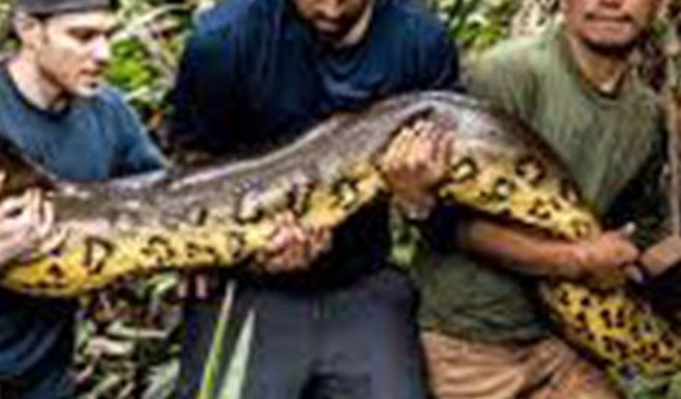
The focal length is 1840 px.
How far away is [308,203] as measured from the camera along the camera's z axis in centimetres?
531

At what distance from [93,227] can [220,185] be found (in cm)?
39

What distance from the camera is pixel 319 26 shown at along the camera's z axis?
5.16m

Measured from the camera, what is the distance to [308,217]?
5.31 meters

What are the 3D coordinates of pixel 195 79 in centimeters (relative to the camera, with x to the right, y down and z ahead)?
(-42, -35, 531)

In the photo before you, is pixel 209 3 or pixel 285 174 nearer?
pixel 285 174

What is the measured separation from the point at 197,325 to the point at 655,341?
1.42 metres

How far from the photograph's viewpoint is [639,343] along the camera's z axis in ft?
18.6

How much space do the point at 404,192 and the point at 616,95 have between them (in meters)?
0.76

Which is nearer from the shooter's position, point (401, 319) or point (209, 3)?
point (401, 319)

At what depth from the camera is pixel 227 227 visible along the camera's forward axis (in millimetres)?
5313

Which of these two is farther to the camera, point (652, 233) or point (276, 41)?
point (652, 233)

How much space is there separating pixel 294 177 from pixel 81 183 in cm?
61

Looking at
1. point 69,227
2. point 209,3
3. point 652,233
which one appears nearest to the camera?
point 69,227

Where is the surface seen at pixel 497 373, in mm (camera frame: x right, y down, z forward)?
(480, 533, 5623)

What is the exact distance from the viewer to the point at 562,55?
5.44m

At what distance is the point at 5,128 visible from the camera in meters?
5.04

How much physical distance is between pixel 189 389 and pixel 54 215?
677mm

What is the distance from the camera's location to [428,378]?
566 centimetres

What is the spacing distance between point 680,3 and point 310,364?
287cm

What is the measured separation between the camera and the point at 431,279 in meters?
5.70

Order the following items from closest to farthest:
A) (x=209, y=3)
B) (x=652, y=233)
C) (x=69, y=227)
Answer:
(x=69, y=227) → (x=652, y=233) → (x=209, y=3)

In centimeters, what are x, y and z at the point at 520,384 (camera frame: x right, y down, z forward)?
(55, 57, 565)
